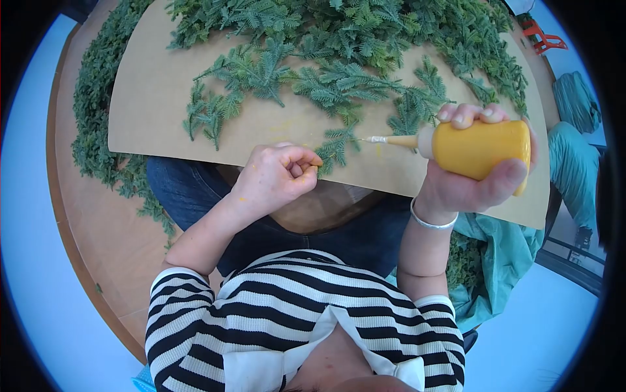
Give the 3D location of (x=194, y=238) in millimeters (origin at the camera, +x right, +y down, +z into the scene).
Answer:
(-151, 52, 242)

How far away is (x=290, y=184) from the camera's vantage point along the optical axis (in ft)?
0.724

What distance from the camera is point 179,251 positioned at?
253 mm

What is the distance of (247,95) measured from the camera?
247 mm

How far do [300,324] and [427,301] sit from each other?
180mm

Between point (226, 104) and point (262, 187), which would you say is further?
point (226, 104)

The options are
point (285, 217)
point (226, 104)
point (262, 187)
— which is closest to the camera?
point (262, 187)

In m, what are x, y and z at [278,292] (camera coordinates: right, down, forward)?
(-0.030, 0.103, 0.208)

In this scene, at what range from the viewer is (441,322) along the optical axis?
0.180 meters

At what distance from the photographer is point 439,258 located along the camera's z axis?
22.6 cm

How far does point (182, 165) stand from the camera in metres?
0.330

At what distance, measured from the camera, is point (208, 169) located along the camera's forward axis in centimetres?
37.6

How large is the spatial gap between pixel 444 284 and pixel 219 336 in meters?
0.323

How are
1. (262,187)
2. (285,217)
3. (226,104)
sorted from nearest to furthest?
1. (262,187)
2. (226,104)
3. (285,217)

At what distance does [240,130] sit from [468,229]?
0.687m

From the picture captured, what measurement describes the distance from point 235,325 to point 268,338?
3.5cm

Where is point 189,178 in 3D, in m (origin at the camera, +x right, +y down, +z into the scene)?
(-0.221, -0.043, 0.338)

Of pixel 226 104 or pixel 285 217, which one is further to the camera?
pixel 285 217

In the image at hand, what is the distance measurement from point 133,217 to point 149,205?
12.6cm

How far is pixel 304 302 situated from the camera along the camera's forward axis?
0.214 metres

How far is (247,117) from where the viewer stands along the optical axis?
0.257m

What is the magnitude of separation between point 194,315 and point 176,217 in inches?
10.18
